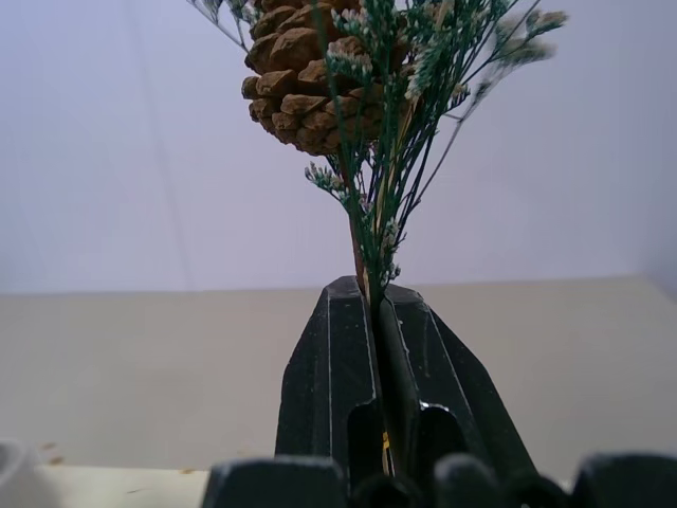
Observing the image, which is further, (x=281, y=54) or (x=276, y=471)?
(x=281, y=54)

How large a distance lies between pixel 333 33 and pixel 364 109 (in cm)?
1.6

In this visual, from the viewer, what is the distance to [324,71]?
8.4 cm

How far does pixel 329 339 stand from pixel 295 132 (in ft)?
0.155

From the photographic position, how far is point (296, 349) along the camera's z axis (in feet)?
0.231

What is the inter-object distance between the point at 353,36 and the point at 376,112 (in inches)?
0.60

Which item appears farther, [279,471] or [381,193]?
[381,193]

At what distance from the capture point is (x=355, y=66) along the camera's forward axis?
80 mm

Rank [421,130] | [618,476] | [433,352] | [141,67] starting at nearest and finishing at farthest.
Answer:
1. [618,476]
2. [433,352]
3. [421,130]
4. [141,67]

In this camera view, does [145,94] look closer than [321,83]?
No

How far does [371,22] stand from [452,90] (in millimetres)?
20

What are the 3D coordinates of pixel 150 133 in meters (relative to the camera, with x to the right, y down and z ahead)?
(-0.293, -0.191, 0.667)

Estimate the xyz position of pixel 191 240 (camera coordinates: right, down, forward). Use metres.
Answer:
(-0.245, -0.022, 0.722)

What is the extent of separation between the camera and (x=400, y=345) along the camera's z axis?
0.068 metres

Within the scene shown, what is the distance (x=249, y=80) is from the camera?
0.093 meters

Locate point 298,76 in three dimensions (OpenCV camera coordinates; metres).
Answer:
(-0.007, -0.036, 0.085)

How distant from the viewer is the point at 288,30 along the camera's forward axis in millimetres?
87

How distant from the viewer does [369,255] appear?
0.282 ft

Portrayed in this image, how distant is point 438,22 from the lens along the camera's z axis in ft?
0.256

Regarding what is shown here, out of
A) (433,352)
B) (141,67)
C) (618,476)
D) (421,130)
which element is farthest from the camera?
(141,67)

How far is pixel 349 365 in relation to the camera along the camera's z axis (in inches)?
2.51
